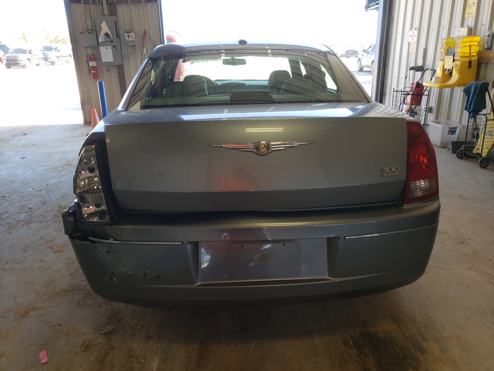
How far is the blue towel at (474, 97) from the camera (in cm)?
435.3
